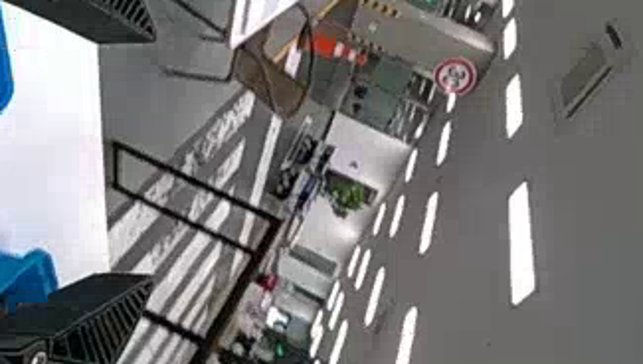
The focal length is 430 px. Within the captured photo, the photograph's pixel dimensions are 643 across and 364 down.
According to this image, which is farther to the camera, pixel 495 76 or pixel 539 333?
pixel 495 76

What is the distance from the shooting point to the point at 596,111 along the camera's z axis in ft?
11.200

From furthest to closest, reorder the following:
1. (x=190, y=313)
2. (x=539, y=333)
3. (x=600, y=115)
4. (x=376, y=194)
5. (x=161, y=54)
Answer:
(x=376, y=194), (x=190, y=313), (x=600, y=115), (x=539, y=333), (x=161, y=54)

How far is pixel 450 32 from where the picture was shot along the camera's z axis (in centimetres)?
753.0

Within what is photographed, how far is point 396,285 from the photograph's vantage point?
6.999 meters

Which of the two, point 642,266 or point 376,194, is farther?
point 376,194

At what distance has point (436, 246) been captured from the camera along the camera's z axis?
5.956 metres

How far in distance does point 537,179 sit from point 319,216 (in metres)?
6.939

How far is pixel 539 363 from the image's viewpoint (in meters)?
2.839

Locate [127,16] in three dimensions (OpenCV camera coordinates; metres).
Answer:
(-0.071, -0.061, 0.151)

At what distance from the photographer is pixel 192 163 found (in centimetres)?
336.4

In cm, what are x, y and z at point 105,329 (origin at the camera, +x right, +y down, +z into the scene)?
(-7.4, 5.1, 14.7)

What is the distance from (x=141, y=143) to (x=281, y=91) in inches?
34.03

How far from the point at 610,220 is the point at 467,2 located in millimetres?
7558

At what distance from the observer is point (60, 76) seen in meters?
0.493

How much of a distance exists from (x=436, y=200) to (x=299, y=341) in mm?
4512

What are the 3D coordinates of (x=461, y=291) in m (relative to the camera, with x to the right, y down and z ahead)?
(1.448, 1.132, 4.529)

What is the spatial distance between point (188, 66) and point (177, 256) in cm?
212.6

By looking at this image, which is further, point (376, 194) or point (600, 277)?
point (376, 194)

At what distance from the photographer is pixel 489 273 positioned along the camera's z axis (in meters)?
4.076

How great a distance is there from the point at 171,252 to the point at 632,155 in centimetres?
359.1

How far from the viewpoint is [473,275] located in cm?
440.1

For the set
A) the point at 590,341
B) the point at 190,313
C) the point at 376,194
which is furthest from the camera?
the point at 376,194
